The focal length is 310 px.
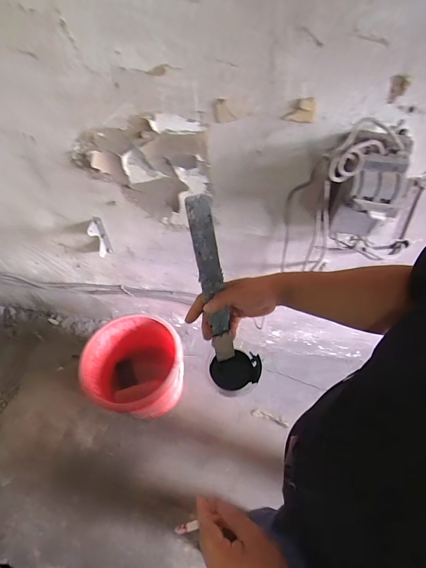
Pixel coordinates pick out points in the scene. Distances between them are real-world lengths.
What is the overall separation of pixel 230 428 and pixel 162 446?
0.29 metres

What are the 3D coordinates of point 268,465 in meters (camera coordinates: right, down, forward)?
(0.219, 0.717, 1.220)

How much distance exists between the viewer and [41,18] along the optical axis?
60.0 cm

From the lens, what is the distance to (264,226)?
3.040ft

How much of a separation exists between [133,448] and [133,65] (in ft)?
4.30

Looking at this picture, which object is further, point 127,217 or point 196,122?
point 127,217

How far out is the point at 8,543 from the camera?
3.832 ft

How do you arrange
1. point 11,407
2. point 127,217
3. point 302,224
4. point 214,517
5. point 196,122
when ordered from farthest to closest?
point 11,407 > point 127,217 > point 302,224 > point 196,122 > point 214,517

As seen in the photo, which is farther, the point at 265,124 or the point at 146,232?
the point at 146,232

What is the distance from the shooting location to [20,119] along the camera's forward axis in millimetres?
786

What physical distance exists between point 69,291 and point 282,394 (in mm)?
1106

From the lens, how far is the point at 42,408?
1.43 m

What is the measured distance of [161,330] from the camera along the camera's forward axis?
4.247 feet

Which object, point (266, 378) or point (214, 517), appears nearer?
point (214, 517)

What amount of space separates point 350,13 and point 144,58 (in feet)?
1.24

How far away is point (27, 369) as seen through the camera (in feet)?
5.28

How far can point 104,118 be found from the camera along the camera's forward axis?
29.37 inches

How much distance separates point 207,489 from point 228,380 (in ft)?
3.16

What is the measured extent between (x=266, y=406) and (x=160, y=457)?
1.625ft

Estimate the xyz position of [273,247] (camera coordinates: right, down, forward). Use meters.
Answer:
(0.195, -0.119, 0.992)

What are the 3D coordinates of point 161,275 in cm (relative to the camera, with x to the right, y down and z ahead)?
(-20.4, -3.4, 122.5)

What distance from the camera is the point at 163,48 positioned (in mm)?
614

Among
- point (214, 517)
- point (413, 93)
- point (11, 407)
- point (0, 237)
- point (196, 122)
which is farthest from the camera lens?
point (11, 407)
